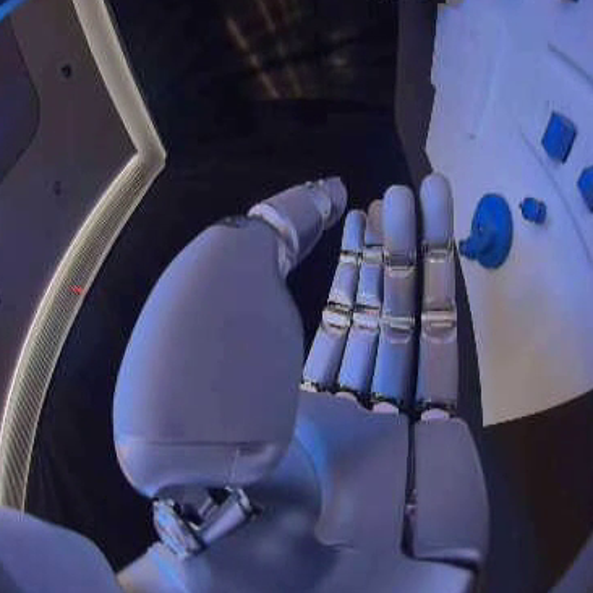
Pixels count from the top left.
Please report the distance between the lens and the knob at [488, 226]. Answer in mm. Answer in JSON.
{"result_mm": 131}
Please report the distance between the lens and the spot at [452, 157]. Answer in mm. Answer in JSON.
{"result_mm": 191}
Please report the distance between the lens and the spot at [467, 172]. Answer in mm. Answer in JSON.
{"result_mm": 166}
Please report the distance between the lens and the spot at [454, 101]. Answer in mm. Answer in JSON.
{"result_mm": 162}
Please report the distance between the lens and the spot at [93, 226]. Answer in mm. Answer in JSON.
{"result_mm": 920}
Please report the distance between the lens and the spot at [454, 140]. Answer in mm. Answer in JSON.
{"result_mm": 181}
